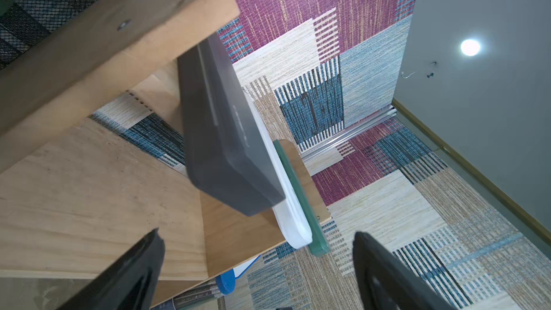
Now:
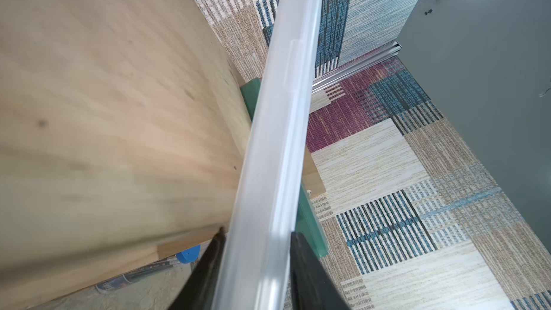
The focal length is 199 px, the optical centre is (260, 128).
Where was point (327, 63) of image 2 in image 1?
[335, 125]
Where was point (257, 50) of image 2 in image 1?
[276, 120]
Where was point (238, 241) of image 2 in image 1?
moved
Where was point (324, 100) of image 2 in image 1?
[336, 156]
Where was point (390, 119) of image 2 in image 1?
[398, 170]
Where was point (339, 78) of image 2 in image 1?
[347, 137]
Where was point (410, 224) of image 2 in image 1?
[437, 275]
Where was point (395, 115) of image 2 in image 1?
[403, 166]
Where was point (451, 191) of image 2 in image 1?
[472, 237]
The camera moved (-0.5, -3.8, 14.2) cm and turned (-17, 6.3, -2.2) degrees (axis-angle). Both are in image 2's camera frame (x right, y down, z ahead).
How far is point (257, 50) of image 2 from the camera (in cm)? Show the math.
In image 1: (276, 120)
Lens distortion: small
Without the rotation = (276, 120) rotated by (17, -6.3, 2.2) degrees = (256, 59)
Disparity in y = 59 - 50 = 9 px, too small to triangulate
Depth by eye ≈ 52.4 cm
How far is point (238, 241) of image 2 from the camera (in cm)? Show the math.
In image 1: it moved, so can't triangulate
Depth by eye ≈ 7.0 cm
